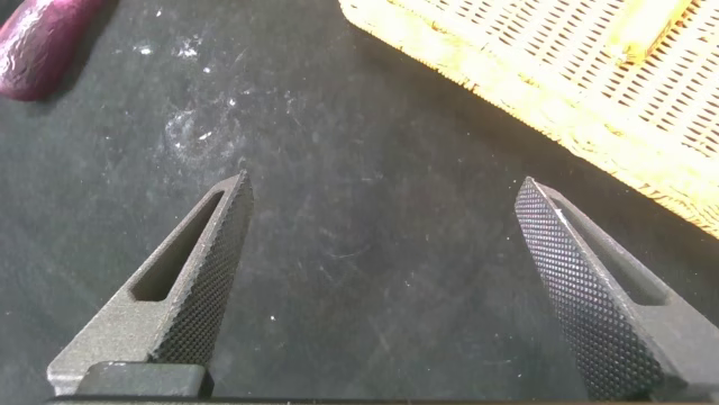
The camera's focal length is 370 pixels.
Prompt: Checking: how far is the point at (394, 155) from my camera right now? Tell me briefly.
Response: Estimated at 27.4 centimetres.

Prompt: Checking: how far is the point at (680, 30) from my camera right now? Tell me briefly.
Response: Estimated at 24.0 centimetres.

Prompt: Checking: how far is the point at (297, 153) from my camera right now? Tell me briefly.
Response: Estimated at 28.9 centimetres.

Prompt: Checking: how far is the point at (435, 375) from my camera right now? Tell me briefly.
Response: Estimated at 25.3 centimetres.

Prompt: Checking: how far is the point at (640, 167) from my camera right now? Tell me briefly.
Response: Estimated at 21.0 centimetres.

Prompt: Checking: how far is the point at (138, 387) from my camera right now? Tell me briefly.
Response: Estimated at 6.2 centimetres.

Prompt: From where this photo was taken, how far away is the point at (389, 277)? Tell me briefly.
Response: Roughly 26.6 centimetres.

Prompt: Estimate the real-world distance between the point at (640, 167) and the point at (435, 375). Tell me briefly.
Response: Around 18.4 centimetres, point to point.

